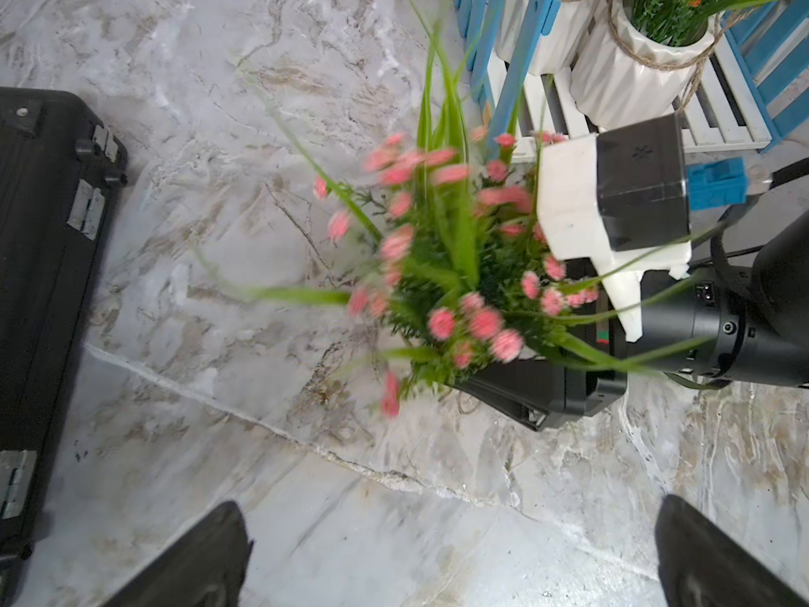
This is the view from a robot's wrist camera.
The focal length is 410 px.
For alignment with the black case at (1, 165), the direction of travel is left.
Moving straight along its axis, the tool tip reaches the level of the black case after 18.6 cm.
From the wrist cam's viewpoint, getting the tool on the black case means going up.
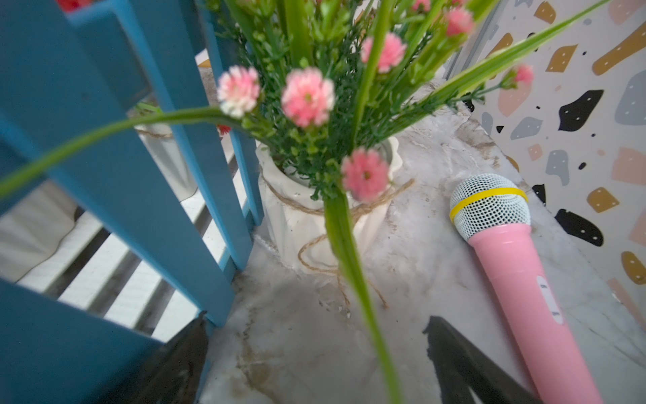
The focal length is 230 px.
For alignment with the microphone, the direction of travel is right.
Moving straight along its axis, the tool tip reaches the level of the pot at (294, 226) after 4.4 cm.
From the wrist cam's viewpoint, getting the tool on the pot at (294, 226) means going up.
